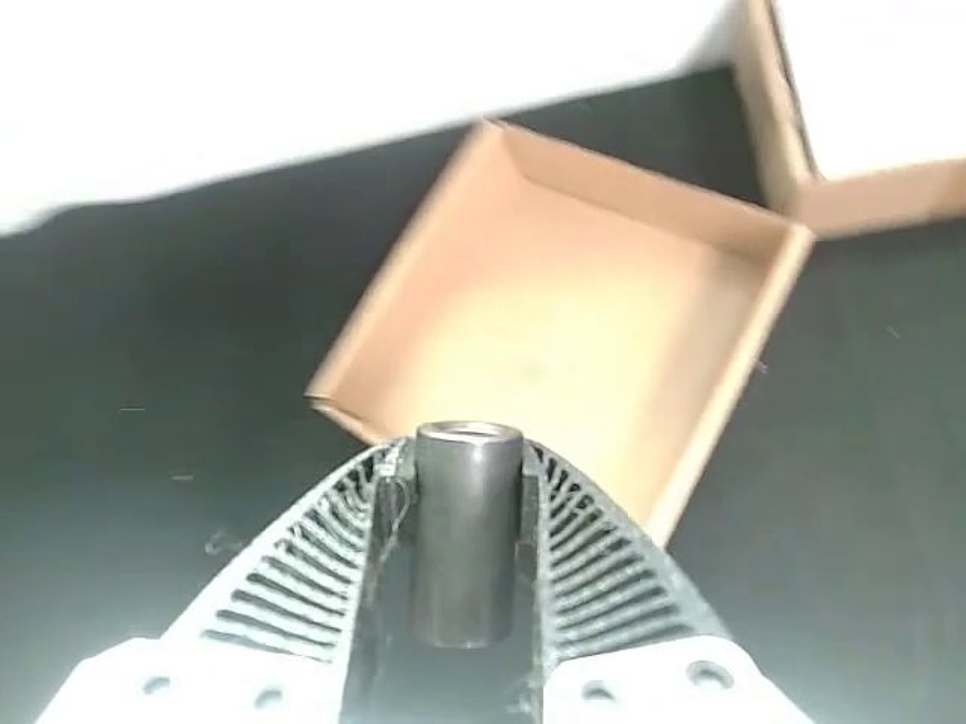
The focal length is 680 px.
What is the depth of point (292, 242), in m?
0.387
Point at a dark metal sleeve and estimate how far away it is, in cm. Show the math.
Pixel: (464, 534)
Edge pixels: (417, 535), (519, 535)
Size in the image = 519 - 417 = 102 px
Real size: about 1.9 cm
Distance = focal length * real size / size in the image = 680 * 1.9 / 102 = 12.7 cm
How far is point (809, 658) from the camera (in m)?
0.260
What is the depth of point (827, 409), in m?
0.284
